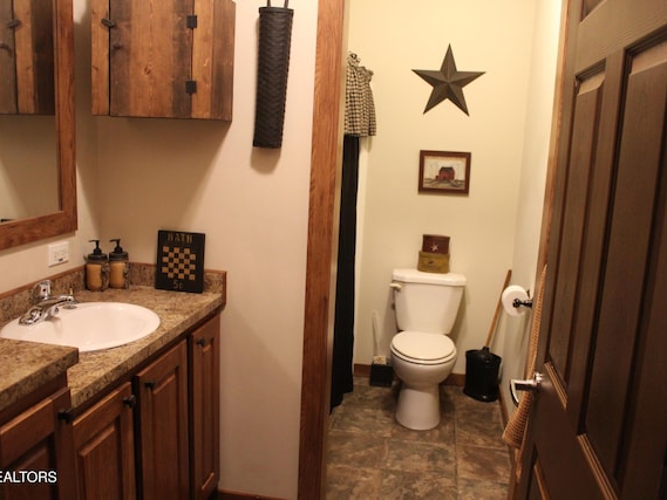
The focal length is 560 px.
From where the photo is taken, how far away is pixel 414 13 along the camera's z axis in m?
3.36

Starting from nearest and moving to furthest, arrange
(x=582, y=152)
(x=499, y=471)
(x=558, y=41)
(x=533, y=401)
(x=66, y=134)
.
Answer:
(x=582, y=152), (x=533, y=401), (x=66, y=134), (x=558, y=41), (x=499, y=471)

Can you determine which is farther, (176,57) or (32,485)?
(176,57)

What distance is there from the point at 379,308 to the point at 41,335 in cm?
234

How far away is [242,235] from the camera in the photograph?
7.16 ft

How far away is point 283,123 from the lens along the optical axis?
206 cm

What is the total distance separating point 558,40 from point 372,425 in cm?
217

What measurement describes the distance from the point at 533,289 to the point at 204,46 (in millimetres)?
1706

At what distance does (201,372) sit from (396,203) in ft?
6.19

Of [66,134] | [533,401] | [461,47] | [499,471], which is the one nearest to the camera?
[533,401]

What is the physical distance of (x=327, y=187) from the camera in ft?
6.80

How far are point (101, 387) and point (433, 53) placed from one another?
276 cm

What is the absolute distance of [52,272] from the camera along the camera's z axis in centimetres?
195

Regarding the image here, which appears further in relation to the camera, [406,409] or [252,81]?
[406,409]

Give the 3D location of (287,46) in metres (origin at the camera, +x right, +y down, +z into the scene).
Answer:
(-0.16, -0.73, 1.99)

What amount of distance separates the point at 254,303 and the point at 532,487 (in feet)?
4.04

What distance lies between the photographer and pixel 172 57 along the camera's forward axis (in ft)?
6.10

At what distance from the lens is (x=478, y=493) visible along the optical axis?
2.59 metres

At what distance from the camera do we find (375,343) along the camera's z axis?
376cm

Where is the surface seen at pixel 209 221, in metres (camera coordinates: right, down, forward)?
(-0.49, -0.11, 2.20)

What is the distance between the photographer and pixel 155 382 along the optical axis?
173 cm

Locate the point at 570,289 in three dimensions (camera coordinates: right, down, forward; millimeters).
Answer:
(481, 81, 1144)
